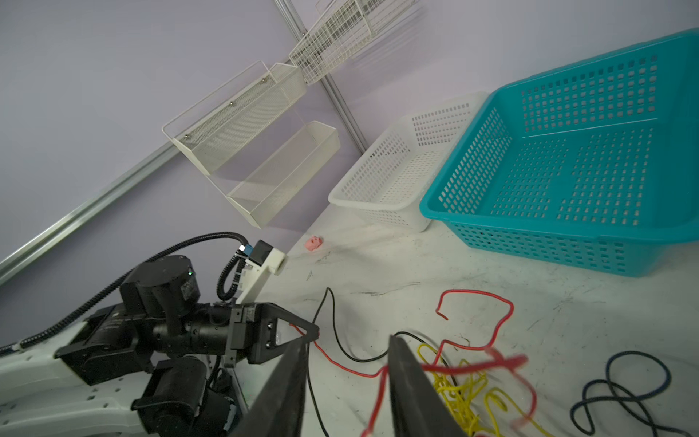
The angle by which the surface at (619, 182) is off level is 4 degrees.
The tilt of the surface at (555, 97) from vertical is 13 degrees.
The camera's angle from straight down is 61 degrees.
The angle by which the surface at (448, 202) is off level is 77 degrees.
